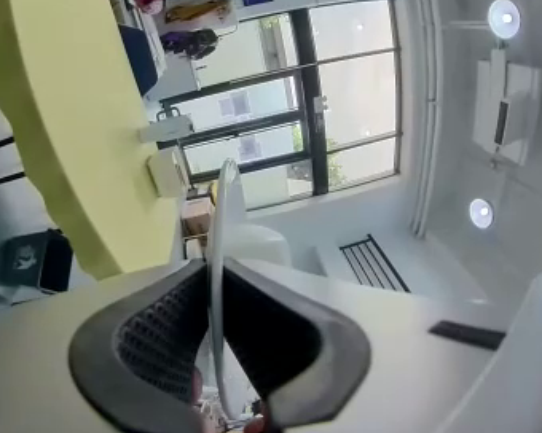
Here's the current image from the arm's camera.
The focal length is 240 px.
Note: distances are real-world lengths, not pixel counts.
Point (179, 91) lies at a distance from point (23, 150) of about 314 cm.
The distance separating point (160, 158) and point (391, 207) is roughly 558 cm.
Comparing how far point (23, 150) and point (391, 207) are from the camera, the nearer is point (23, 150).
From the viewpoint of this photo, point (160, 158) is 90 cm away.
